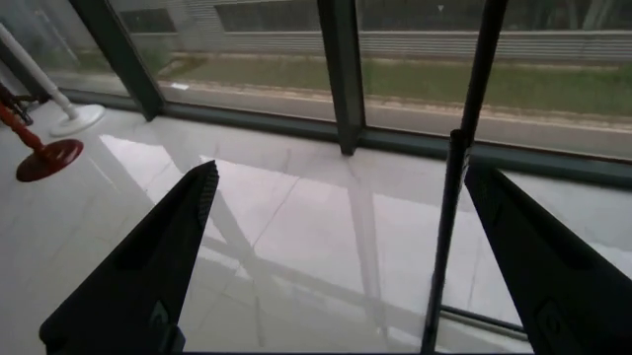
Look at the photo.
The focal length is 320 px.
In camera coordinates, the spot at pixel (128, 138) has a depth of one hundred eighty-five centimetres.
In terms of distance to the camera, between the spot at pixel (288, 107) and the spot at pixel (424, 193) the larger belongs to the spot at pixel (288, 107).
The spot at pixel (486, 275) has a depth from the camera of ninety-eight centimetres.
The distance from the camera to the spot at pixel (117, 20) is one hundred seventy-four centimetres.
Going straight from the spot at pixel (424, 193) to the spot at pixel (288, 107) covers eighty-three centimetres.
